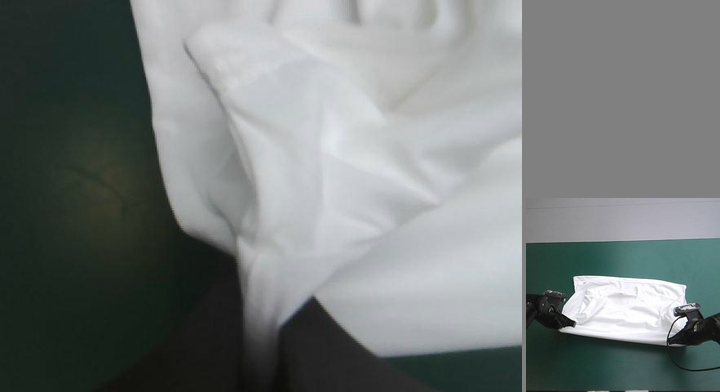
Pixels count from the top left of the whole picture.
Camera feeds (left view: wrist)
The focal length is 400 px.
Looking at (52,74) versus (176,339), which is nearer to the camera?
(176,339)

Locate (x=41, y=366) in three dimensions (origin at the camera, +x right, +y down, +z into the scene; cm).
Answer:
(-10.0, 8.8, 18.8)

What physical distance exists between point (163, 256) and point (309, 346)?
0.380ft

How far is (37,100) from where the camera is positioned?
0.541 feet

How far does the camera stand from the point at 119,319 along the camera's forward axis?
0.597 feet

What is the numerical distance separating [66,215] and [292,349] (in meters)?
0.136

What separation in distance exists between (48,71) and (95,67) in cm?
1.9

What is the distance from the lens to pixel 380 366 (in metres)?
0.065

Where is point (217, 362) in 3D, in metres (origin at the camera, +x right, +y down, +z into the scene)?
(-0.007, 0.030, 0.066)

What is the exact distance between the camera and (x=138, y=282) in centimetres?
17.8

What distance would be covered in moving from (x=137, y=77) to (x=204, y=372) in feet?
0.421

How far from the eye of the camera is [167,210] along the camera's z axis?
6.76 inches

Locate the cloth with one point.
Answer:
[326,163]

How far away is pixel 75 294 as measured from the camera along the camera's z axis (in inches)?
7.11

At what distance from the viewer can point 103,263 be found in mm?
177

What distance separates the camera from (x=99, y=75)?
6.40 inches
